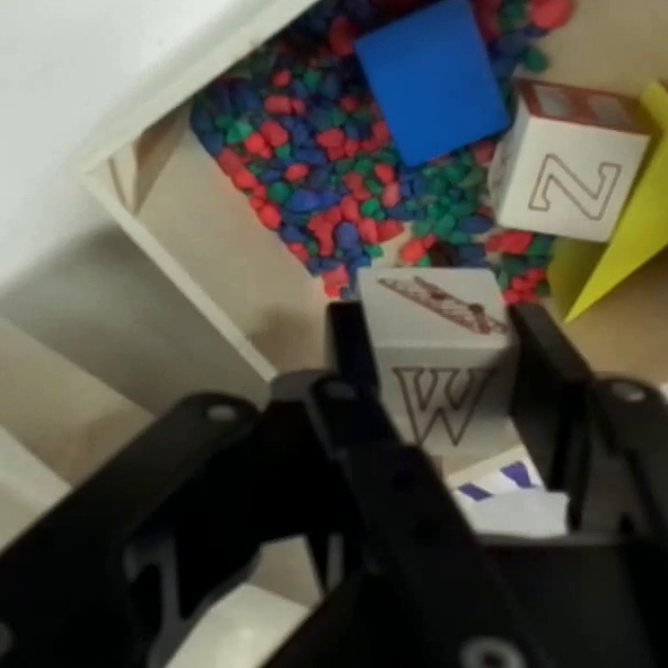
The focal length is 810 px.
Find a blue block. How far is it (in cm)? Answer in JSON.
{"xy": [435, 81], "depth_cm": 20.0}
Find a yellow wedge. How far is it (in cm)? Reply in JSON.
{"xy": [652, 209], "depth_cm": 20.4}
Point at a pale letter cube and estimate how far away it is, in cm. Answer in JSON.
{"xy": [442, 402], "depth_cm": 16.6}
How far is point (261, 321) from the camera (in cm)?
21.3
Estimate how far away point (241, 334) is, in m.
0.20
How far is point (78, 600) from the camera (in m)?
0.08
